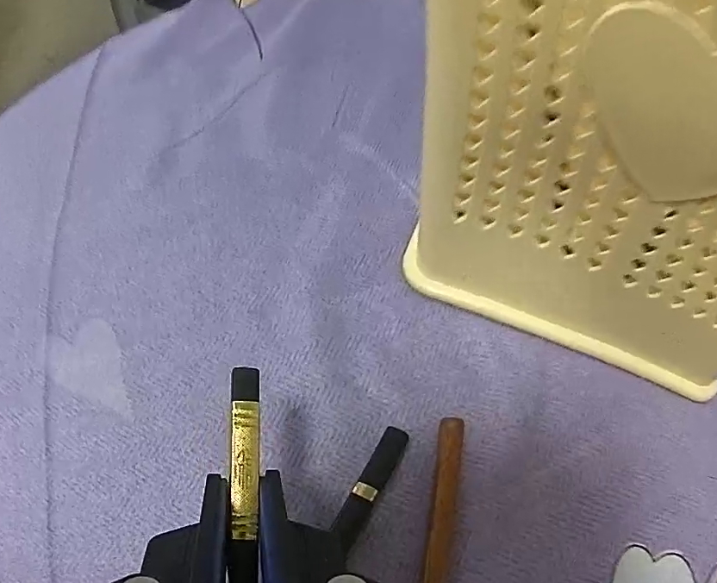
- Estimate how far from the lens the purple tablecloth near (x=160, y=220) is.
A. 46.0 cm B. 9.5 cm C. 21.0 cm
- C.
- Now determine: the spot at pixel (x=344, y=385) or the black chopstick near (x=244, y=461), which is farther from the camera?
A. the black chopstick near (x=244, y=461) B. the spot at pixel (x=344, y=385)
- B.
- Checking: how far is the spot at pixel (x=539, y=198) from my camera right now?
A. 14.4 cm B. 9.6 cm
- A.
